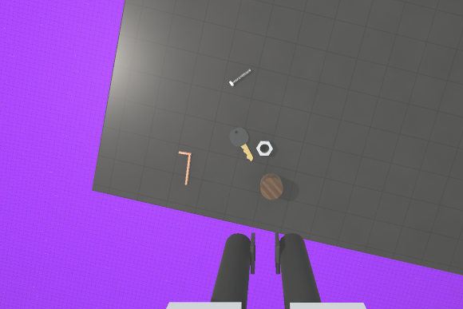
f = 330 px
Based on the wrist camera, what up or down move of the end effector aligns it with the key at pixel (240,140)? [inches] Leave out the unit. Count down as positive.
=> -0.4
Based on the wrist camera, what up or down move of the end effector aligns it with point (160,77)? [inches] Leave out the unit. Count down as positive.
=> -3.8
Based on the wrist camera, what up or down move of the end effector aligns it with point (231,50)? [inches] Leave out the unit. Positive means down.
=> -5.1
Based on the wrist camera, what up or down move of the end effector aligns it with the bolt? [inches] Leave out the unit. Count down as positive.
=> -3.7
State whether the cylinder appears left or right of the gripper.
=> right
What's the forward offset of the hex key at pixel (188,164) from the fingertips along the tool axis? [inches] Leave out the unit.
=> 11.4
Need the left-right offset of point (231,50) wrt the fingertips. [inches] Leave out the unit. Positive means right.
=> -1.7
Measure the sideways offset of the bolt from the jaws. [inches] Leave out the unit. Positive means right.
=> -1.3
